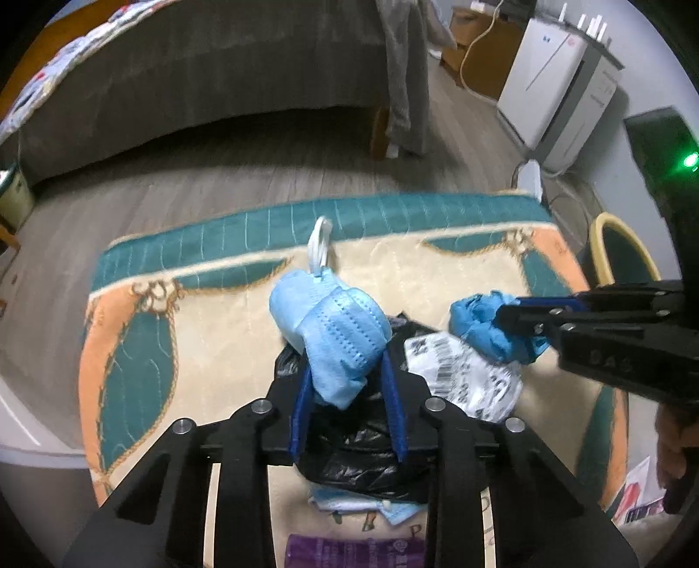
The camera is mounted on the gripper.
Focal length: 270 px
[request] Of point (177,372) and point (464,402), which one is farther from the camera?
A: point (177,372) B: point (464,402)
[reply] A
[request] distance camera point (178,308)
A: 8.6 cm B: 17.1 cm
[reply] B
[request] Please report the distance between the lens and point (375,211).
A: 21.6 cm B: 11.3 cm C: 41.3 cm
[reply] A
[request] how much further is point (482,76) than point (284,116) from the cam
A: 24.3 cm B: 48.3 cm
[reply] A
